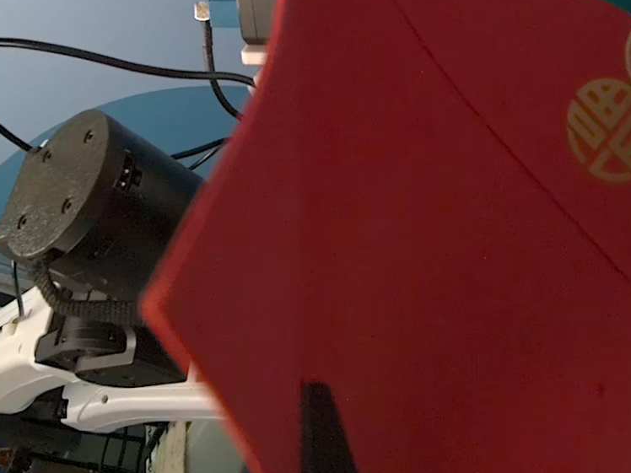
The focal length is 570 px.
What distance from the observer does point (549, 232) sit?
0.126 m

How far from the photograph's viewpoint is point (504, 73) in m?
0.122

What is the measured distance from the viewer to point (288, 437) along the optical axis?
0.276 ft

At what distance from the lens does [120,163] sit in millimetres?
218

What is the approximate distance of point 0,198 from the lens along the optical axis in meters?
0.650

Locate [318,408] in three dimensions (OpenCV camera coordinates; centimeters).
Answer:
(0.0, 2.3, 9.3)

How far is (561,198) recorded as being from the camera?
12.9cm

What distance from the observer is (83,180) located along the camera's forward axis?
0.737ft

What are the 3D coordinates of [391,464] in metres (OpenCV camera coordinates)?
(0.012, 0.033, 0.104)

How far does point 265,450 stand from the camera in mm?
83

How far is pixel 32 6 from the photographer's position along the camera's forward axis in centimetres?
52.4
